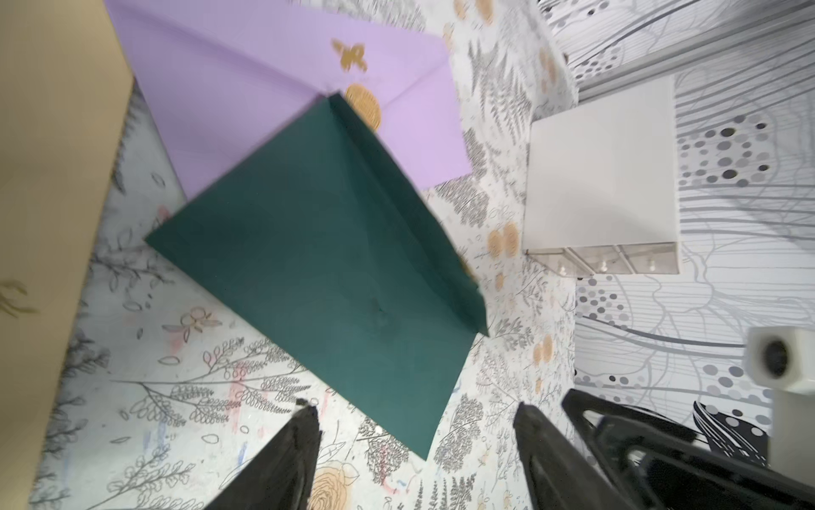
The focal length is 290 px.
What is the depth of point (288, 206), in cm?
14.9
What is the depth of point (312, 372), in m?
0.157
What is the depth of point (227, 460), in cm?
12.8
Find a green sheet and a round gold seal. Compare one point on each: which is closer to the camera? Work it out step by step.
Green sheet: at (312, 239), depth ≈ 15.8 cm
Round gold seal: at (361, 98), depth ≈ 18.3 cm
Comparison: 15.8 < 18.3
Closer to the camera: green sheet
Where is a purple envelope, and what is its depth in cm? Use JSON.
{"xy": [233, 64], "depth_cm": 13.2}
